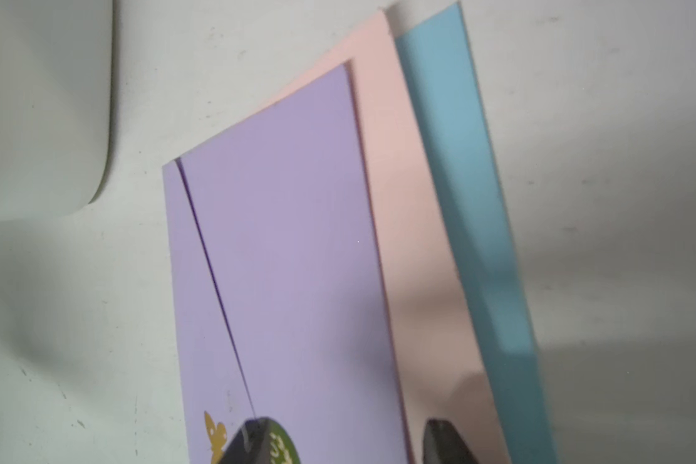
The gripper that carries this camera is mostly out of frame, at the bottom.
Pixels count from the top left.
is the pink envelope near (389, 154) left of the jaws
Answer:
no
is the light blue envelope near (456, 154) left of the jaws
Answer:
no
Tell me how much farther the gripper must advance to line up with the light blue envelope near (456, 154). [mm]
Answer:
38
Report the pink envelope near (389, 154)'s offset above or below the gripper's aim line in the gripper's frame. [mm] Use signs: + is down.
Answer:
-46
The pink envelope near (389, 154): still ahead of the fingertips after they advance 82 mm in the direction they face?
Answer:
no
